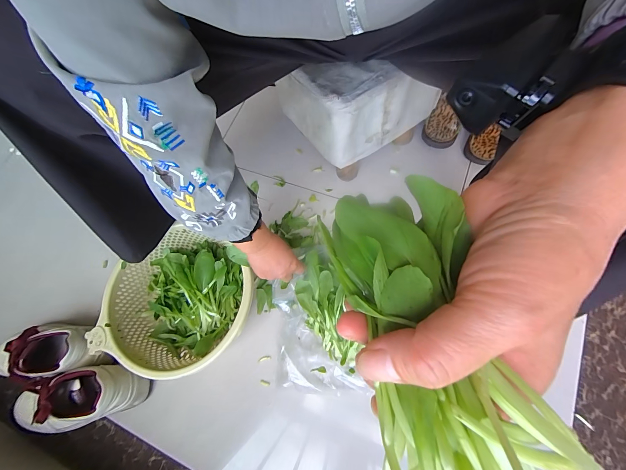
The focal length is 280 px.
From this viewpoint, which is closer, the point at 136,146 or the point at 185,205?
the point at 136,146

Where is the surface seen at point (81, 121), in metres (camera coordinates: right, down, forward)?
(-0.246, -0.120, 0.295)

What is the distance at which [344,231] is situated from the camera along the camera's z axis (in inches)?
6.00

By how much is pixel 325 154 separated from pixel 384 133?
0.380 ft

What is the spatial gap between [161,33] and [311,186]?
476mm

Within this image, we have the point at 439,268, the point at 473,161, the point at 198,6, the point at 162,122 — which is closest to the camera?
the point at 439,268

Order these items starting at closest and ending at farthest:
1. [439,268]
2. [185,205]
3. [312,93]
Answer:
1. [439,268]
2. [185,205]
3. [312,93]

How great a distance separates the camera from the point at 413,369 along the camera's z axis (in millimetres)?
96

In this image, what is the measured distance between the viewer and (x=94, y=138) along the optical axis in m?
0.311

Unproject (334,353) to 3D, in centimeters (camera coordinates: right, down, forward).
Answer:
(4.1, 22.4, 53.0)

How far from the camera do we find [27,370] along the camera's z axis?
1.805 ft

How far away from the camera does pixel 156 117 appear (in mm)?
236

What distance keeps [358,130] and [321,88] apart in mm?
106

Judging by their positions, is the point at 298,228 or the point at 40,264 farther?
the point at 40,264

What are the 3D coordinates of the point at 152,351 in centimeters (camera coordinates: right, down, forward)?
(-32.2, 23.4, 55.9)

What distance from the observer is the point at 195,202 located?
31.8 centimetres

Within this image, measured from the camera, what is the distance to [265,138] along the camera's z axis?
733 millimetres

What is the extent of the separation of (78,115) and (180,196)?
134 mm

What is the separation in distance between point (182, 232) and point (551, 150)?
607mm

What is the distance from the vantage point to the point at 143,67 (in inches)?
8.20

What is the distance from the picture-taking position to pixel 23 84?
0.865 feet

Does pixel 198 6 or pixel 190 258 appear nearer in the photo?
pixel 198 6

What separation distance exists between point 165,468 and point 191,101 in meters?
0.651
